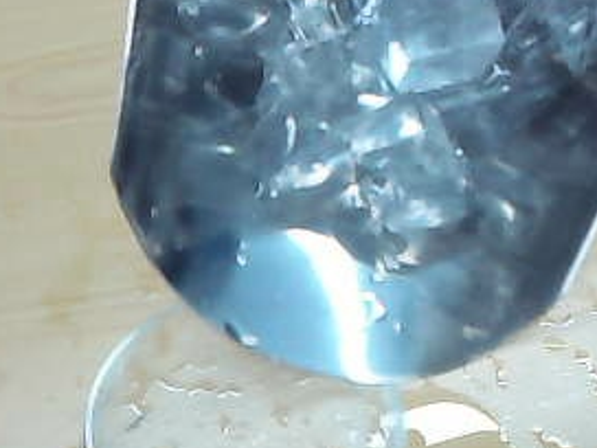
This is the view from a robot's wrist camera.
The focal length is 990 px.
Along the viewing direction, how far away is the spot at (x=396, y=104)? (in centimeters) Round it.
Roughly 22 centimeters
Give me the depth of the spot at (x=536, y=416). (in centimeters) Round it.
Roughly 44 centimeters
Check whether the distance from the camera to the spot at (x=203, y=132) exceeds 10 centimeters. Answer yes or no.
Yes
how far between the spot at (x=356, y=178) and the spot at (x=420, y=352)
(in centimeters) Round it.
Roughly 4 centimeters
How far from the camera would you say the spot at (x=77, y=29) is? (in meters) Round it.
Roughly 0.60 meters
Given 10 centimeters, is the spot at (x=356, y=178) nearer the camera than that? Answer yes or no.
No
